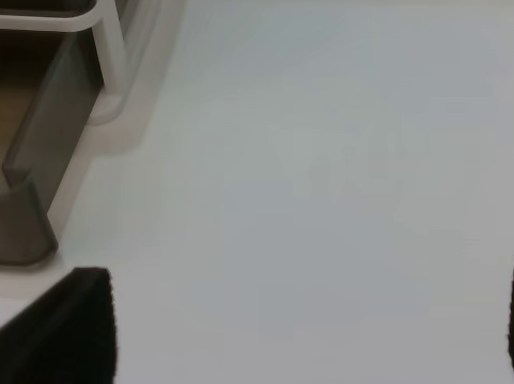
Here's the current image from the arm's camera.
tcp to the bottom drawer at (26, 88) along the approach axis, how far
13.9 inches

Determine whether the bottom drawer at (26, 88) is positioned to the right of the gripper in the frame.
no

